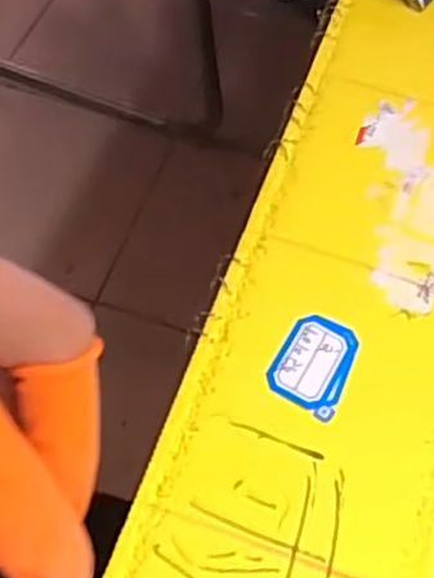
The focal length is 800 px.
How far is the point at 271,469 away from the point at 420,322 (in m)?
0.068

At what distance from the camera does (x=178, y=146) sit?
1.187 metres

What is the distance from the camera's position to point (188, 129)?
1174mm

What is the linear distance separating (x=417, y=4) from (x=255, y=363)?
18.8 centimetres

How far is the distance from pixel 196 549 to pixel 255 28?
1279 millimetres

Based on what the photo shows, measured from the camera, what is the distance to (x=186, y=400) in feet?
0.784

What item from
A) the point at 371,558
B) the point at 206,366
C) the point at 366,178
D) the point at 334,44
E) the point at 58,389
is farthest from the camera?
the point at 334,44

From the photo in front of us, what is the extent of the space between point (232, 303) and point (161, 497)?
6.3 cm

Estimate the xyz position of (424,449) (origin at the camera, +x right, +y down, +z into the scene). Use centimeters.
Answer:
(5.9, 4.5, 23.6)

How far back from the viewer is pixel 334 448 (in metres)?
0.234

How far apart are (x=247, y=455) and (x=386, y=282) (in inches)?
2.88

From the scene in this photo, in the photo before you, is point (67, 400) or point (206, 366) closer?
point (67, 400)

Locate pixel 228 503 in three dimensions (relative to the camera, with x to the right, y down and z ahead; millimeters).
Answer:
(3, 57, 225)

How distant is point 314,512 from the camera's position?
22.5 centimetres

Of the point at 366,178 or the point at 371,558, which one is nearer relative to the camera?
the point at 371,558

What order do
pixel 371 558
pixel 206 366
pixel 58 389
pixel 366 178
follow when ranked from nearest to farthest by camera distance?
pixel 58 389 → pixel 371 558 → pixel 206 366 → pixel 366 178

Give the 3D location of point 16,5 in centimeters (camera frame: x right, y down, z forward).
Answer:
(-38.5, -54.0, 148.2)

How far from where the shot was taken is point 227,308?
0.841 ft

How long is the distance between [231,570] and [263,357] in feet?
0.198

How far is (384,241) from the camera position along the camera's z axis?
27.0cm

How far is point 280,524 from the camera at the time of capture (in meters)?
0.223

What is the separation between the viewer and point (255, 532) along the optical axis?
0.222 m
